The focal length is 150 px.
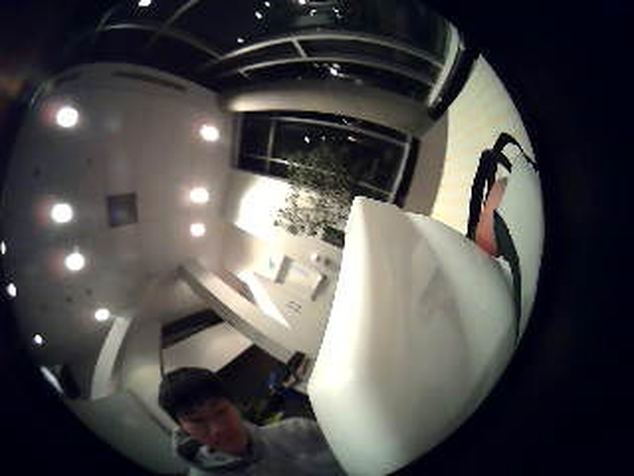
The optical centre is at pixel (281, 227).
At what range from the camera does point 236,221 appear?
381.9 cm

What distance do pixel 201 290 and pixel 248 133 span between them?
13.331ft

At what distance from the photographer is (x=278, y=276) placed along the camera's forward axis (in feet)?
12.060

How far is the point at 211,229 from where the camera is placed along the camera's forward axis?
4.015 metres

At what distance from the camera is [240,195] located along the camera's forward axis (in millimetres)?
3649

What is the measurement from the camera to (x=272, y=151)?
134.34 inches

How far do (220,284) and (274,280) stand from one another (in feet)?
4.276

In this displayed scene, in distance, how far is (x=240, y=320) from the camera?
8.747 feet

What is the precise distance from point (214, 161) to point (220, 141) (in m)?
0.505

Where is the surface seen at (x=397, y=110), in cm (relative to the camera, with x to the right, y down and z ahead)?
(153.0, -155.5, 136.1)

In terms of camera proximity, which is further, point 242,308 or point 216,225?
point 216,225

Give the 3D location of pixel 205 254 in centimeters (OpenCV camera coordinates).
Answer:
(-221.6, 80.0, 413.6)

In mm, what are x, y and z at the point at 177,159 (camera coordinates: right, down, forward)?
(-2125, -1389, 2584)

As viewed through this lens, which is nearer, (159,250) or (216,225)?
(159,250)

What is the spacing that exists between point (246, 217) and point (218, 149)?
1.790 m

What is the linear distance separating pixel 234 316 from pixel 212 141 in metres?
3.843

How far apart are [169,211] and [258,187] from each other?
2068 millimetres

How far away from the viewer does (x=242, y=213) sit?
369.1 centimetres

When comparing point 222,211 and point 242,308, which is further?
point 222,211

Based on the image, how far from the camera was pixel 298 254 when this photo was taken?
321.2 cm

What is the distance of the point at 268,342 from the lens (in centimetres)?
240.4
